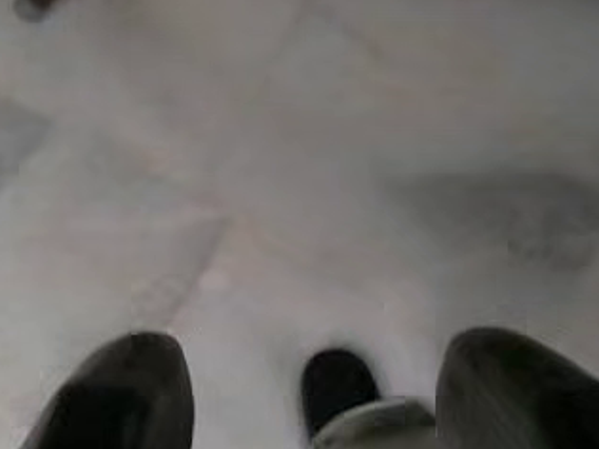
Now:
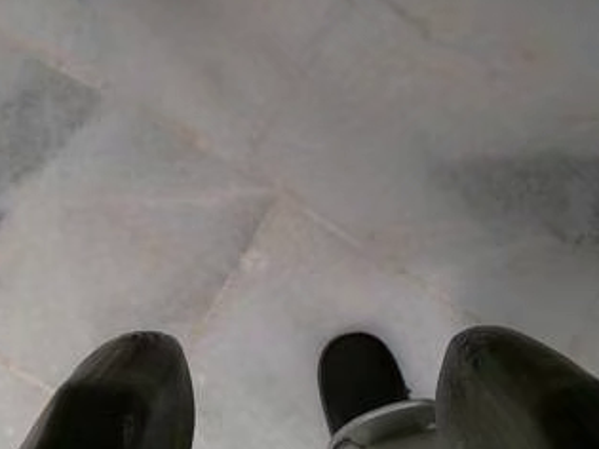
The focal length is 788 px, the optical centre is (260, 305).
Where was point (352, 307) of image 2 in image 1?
[309, 326]
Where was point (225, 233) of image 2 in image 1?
[183, 255]
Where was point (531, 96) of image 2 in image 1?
[480, 113]
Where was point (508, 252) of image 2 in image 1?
[463, 266]
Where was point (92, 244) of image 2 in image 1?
[49, 270]
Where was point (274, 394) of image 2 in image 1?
[236, 415]
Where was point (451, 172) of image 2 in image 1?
[405, 189]
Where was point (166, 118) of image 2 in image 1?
[121, 142]
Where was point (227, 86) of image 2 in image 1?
[181, 109]
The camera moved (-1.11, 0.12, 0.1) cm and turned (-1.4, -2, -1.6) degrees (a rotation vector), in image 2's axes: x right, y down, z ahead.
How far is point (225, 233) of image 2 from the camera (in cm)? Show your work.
Same point in image 1: (183, 255)
Lens distortion: small
Corrected for the turn = (183, 255) rotated by (1.4, 2, 1.6) degrees = (212, 234)
Shift in x = 212 − 225 = -13 px
Pixels from centre = 212 − 260 = -48 px
Depth = (focal length × move right − pixels from centre × move ahead) ÷ shift = (788 × (-1.11) − (-48) × 0.1) ÷ (-13) = (-874.68 − (-4.8)) ÷ (-13) = -869.88 ÷ (-13) = 66.9 cm
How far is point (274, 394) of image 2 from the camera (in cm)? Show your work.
Same point in image 1: (236, 415)
Lens distortion: small
Corrected for the turn = (236, 415) rotated by (1.4, 2, 1.6) degrees = (261, 395)
Shift in x = 261 − 274 = -13 px
Pixels from centre = 261 − 260 = 1 px
Depth = (focal length × move right − pixels from centre × move ahead) ÷ shift = (788 × (-1.11) − 1 × 0.1) ÷ (-13) = (-874.68 − 0.1) ÷ (-13) = -874.78 ÷ (-13) = 67.3 cm
